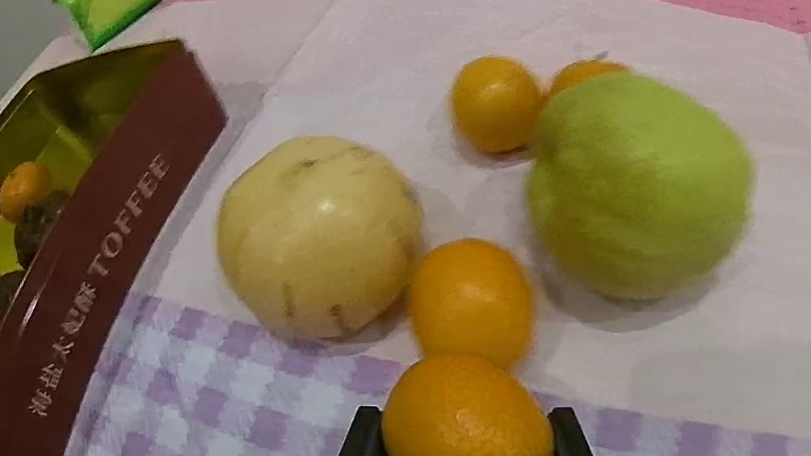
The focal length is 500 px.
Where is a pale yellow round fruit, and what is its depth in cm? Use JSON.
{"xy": [317, 230], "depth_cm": 12.4}
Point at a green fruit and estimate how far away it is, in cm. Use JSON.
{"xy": [637, 186], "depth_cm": 10.8}
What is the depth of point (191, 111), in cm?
19.1
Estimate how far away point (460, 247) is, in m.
0.132
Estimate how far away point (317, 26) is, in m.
0.250
